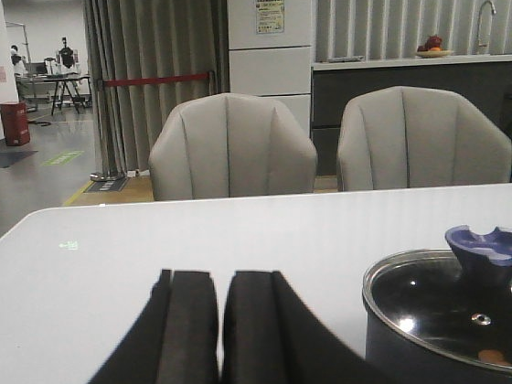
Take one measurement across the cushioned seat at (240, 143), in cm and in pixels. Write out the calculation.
Actual size: about 42.0 cm
Edges: (152, 149), (310, 140)
Apparent size = sqrt((310 - 152)^2 + (149 - 140)^2) = 158 px
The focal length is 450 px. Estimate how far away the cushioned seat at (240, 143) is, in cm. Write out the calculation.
Distance from the camera = focal length * actual size / apparent size = 450 * 42.0 / 158 = 119.6 cm
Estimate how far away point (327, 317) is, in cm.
49.0
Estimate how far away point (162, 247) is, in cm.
69.8
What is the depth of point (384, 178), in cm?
127.3
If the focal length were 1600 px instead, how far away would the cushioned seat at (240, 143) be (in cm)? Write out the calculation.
Distance from the camera = focal length * actual size / apparent size = 1600 * 42.0 / 158 = 425.3 cm
